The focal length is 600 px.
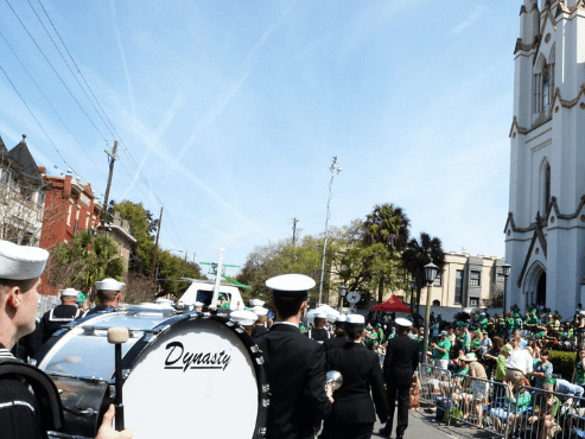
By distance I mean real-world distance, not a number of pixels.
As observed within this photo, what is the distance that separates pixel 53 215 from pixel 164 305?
27.3 m

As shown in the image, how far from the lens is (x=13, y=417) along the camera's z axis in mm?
1735

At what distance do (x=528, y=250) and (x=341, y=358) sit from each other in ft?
100

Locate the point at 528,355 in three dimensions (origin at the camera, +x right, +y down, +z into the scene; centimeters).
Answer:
(461, 266, 1132)

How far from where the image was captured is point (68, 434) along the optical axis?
11.0 feet

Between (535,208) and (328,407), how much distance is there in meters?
33.9

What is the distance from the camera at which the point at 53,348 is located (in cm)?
381

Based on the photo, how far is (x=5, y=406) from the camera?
1.72 meters

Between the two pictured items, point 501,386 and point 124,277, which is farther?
point 124,277

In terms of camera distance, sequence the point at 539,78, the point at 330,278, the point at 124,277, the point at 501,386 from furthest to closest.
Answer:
the point at 330,278
the point at 124,277
the point at 539,78
the point at 501,386

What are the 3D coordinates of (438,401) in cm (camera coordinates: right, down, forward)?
(319, 398, 1289)

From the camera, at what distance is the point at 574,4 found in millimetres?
32848

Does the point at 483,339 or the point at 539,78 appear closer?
the point at 483,339

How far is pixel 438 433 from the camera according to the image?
435 inches

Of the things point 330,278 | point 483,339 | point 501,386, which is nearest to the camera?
point 501,386

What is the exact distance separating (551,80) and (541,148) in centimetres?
416

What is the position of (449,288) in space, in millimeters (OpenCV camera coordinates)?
(17400, 7717, 65401)

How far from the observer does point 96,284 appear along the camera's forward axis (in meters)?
7.86

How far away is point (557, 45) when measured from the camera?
33.3 m

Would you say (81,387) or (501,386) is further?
(501,386)

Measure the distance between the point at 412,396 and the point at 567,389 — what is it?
5.21 m

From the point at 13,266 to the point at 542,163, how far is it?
1425 inches

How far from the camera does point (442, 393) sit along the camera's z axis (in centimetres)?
1327
